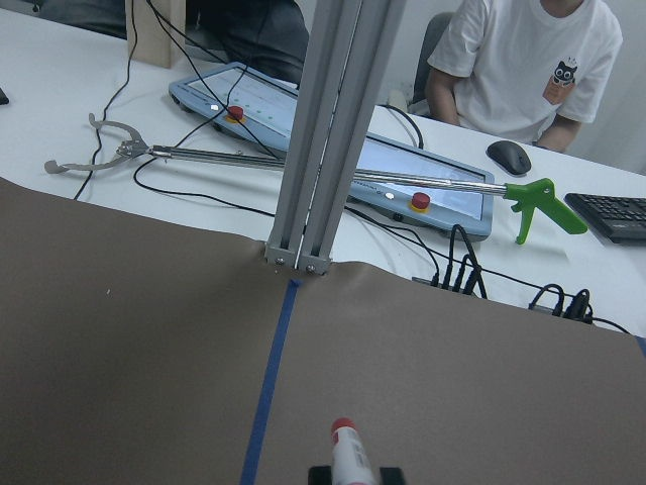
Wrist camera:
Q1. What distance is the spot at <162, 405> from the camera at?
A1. About 354 millimetres

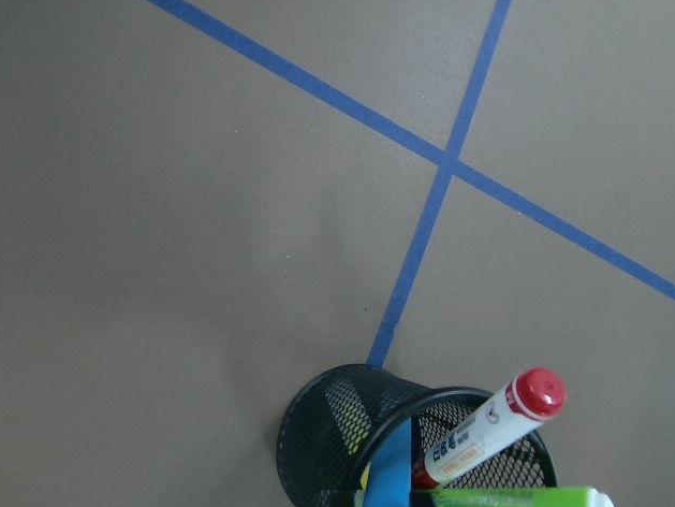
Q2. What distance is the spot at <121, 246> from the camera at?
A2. About 229 millimetres

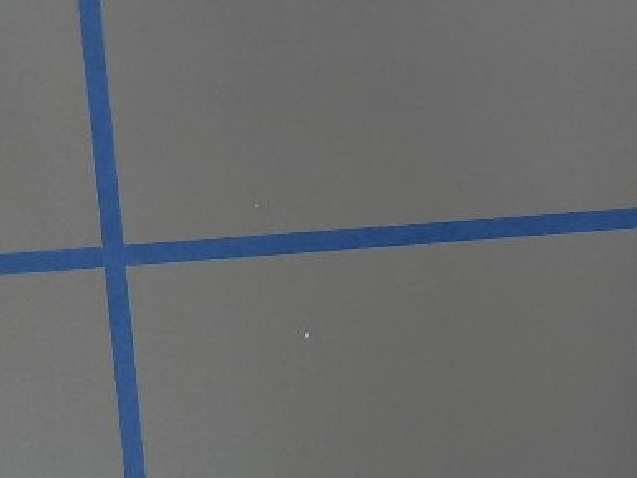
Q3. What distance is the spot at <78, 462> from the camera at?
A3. About 388 millimetres

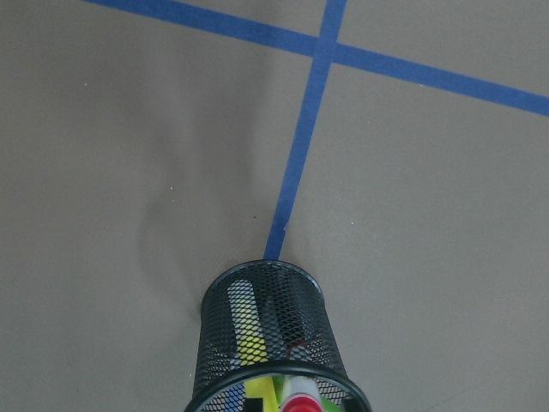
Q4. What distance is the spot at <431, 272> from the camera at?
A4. About 267 millimetres

